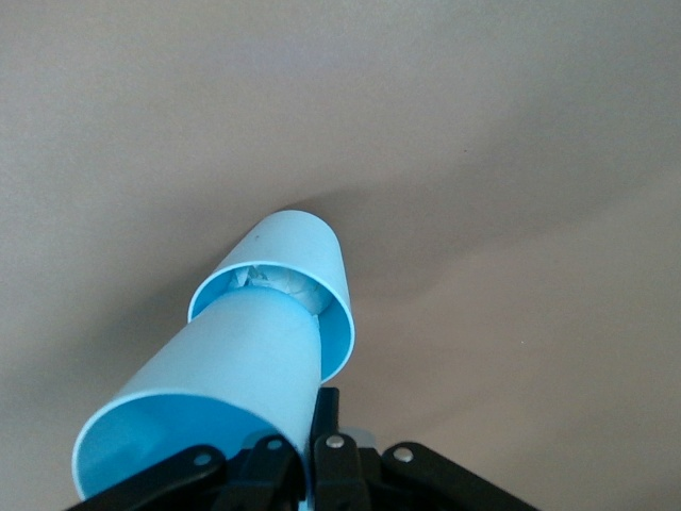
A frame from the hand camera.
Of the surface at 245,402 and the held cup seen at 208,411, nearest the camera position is the surface at 245,402.
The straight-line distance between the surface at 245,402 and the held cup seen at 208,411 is 7.3 centimeters.
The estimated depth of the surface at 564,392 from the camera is 32.6 centimeters.
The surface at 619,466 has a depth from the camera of 36.7 centimeters.
